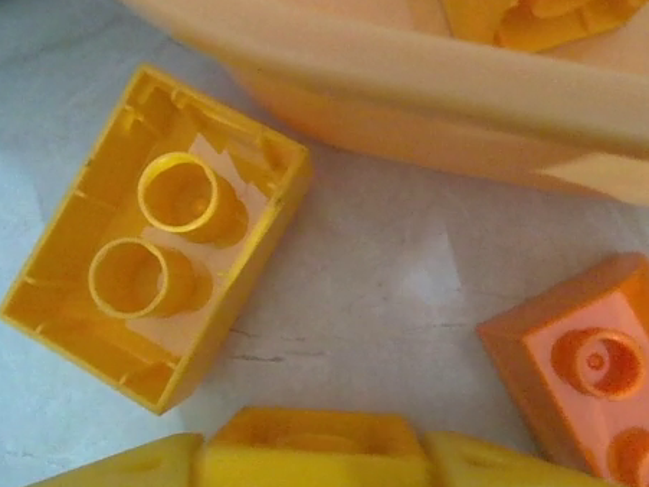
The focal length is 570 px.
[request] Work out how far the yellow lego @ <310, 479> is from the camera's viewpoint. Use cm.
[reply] That's 7.2 cm.
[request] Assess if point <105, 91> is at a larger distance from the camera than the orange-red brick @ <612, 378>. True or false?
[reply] True
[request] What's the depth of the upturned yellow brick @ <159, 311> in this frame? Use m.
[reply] It's about 0.090 m away.
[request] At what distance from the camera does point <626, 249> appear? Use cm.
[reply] Its depth is about 10.9 cm.
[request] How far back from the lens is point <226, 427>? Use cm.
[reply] It's 8.9 cm away.
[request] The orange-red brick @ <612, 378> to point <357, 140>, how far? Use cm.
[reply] Around 5.5 cm.
